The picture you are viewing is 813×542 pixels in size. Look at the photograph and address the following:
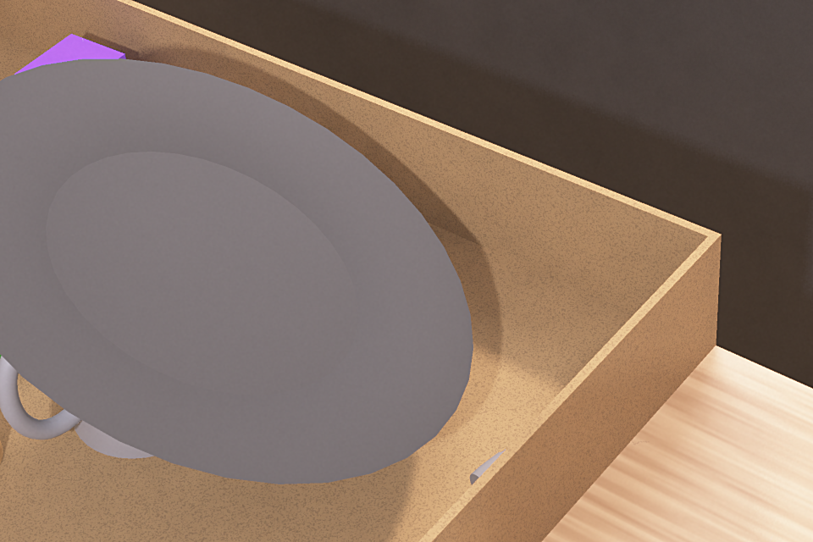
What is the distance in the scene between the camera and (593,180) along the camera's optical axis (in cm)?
137.2

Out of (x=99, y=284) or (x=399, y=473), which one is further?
(x=399, y=473)

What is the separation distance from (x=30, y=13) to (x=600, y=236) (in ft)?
1.46

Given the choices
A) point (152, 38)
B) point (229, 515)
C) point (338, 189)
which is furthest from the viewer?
point (152, 38)

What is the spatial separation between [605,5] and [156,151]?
50.9cm

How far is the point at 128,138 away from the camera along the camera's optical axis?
837 millimetres

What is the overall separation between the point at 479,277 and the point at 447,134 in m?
0.08

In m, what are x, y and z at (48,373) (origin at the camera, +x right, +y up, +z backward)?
(-0.146, -0.042, -0.698)

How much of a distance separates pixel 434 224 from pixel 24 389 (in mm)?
244

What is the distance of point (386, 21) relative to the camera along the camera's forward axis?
1424 millimetres

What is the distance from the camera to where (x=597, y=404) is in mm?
786

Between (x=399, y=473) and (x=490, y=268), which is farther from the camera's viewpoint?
(x=490, y=268)

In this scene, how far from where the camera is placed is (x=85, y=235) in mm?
779

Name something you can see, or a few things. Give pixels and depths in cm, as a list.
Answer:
- plate [219, 276]: 79.9 cm

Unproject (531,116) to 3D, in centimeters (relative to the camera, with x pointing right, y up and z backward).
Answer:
(10.1, 12.5, -137.5)

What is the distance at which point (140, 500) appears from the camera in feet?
2.72

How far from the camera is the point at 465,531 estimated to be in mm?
724

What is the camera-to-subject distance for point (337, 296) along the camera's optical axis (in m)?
0.82
